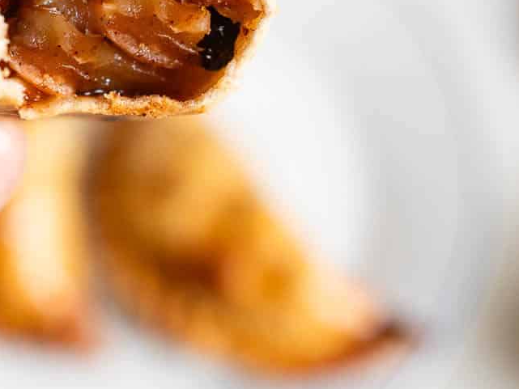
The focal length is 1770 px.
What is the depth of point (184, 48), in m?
0.35
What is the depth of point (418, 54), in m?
0.52
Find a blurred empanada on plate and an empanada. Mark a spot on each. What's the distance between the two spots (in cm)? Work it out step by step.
Blurred empanada on plate: at (222, 258), depth ~ 51.7 cm
Empanada: at (65, 22), depth ~ 35.4 cm
Offset across the image ~ 8.1 cm
Depth offset = 51.7 - 35.4 = 16.3 cm
Total distance = sqrt(offset across the image**2 + depth offset**2) = sqrt(8.1**2 + 16.3**2) = 18.2 cm
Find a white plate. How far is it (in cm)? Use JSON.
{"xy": [338, 178], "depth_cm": 52.4}
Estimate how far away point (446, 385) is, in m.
0.50
